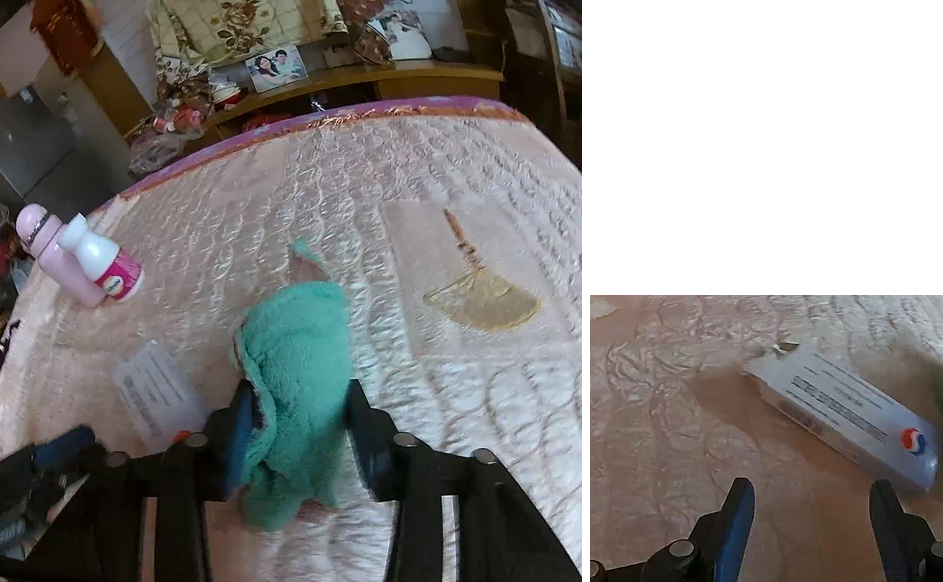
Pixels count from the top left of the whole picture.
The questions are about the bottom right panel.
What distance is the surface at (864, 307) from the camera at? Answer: 26 centimeters
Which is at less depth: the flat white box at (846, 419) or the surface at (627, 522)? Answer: the surface at (627, 522)
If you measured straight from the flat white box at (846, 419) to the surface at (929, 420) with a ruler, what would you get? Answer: 8 centimeters
